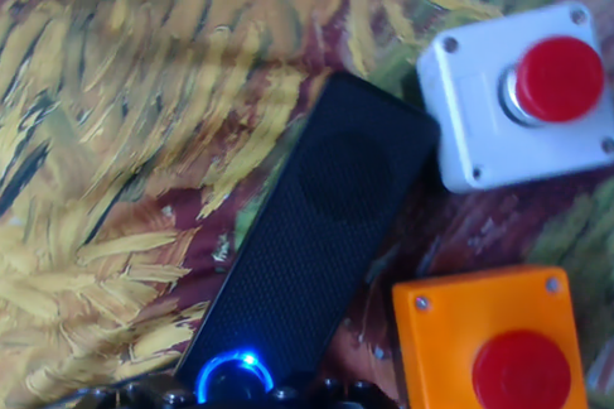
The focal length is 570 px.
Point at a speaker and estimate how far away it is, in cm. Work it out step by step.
Position in the image: (364, 147)
Edge pixels: (254, 226), (361, 282)
Size in the image = sqrt((361 - 254)^2 + (282 - 226)^2) = 121 px
Physical size: about 5.7 cm
Depth = focal length * physical size / size in the image = 570 * 5.7 / 121 = 26.9 cm
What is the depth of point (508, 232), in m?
0.320
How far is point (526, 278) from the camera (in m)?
0.256
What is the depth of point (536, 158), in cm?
25.7
